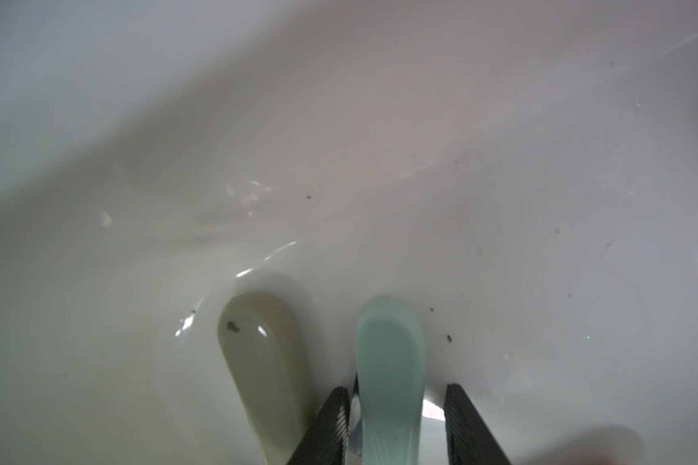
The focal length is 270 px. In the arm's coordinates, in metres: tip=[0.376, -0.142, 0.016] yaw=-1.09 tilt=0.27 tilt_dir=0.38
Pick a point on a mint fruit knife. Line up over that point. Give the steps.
Mint fruit knife: pixel (390, 356)
Spot straight below the gripper: (384, 396)
Error right in the image ≈ 0.002 m
Error up in the image ≈ 0.021 m
Image right, in the arm's axes = (cos(yaw), sin(yaw)) = (cos(-1.09), sin(-1.09)) = (0.462, -0.887)
Image up, in the arm's axes = (-sin(yaw), cos(yaw)) = (0.887, 0.462)
Move = error right * image right + error up * image up = 0.002 * (0.462, -0.887) + 0.021 * (0.887, 0.462) = (0.020, 0.008) m
Target = tip + move = (0.376, -0.142) + (0.020, 0.008) = (0.396, -0.134) m
Length of the move = sqrt(0.020^2 + 0.008^2) = 0.022 m
Lined up already (within 0.02 m)? 0.022 >= 0.02, so no
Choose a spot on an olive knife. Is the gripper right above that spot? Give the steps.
Olive knife: pixel (262, 356)
Spot straight below the gripper: (384, 396)
Error right in the image ≈ -0.036 m
Error up in the image ≈ 0.022 m
Image right, in the arm's axes = (cos(yaw), sin(yaw)) = (cos(-1.09), sin(-1.09)) = (0.462, -0.887)
Image up, in the arm's axes = (-sin(yaw), cos(yaw)) = (0.887, 0.462)
Move = error right * image right + error up * image up = -0.036 * (0.462, -0.887) + 0.022 * (0.887, 0.462) = (0.003, 0.042) m
Target = tip + move = (0.376, -0.142) + (0.003, 0.042) = (0.379, -0.100) m
Length of the move = sqrt(0.003^2 + 0.042^2) = 0.042 m
Lined up (within 0.02 m)? 0.042 >= 0.02, so no
